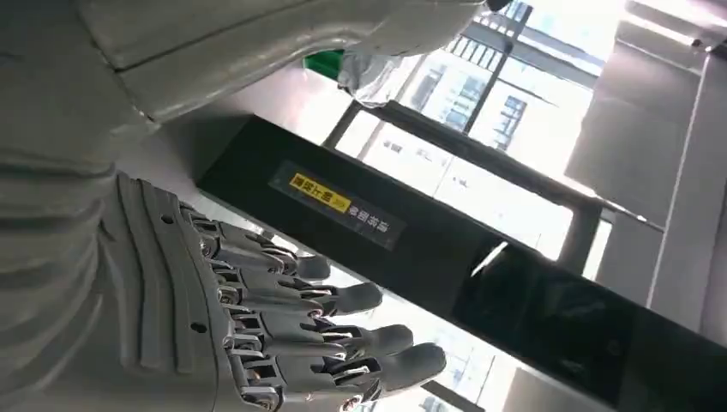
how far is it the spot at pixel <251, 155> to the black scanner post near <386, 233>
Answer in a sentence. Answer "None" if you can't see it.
My estimate is 22.8 centimeters.
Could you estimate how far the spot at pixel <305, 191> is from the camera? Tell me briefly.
53.1 centimeters from the camera.
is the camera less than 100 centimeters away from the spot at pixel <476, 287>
Yes.
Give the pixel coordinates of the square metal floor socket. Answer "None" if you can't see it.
None
